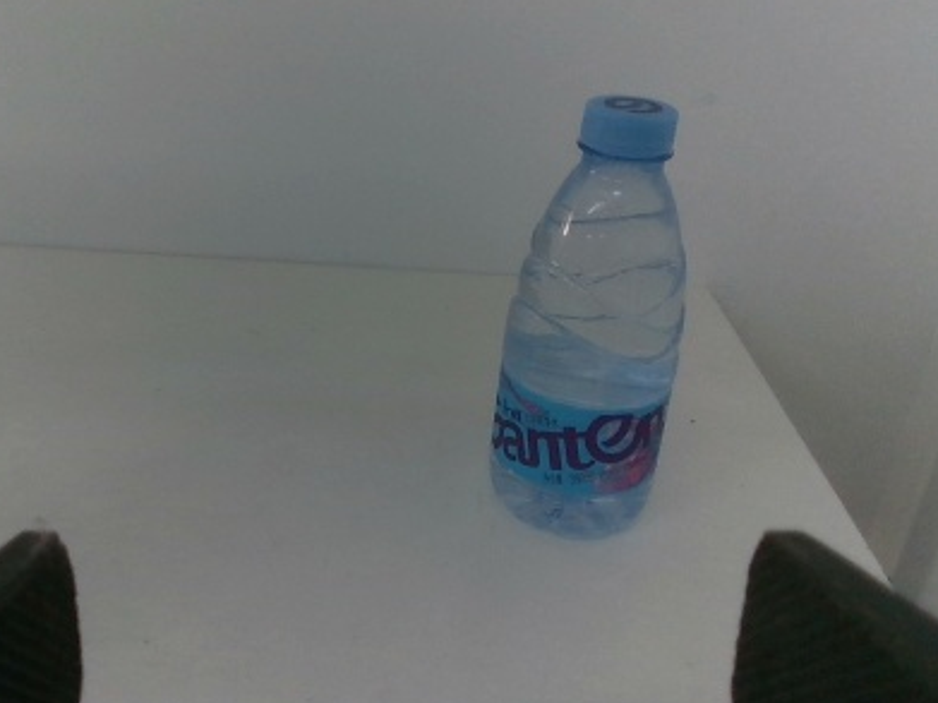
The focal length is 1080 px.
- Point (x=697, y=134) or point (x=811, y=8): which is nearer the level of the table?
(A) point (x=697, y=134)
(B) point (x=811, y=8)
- A
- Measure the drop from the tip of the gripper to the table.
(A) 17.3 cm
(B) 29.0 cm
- A
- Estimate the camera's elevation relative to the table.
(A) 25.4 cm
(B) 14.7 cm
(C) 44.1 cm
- A
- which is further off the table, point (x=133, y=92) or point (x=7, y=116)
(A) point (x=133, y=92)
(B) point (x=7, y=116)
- A
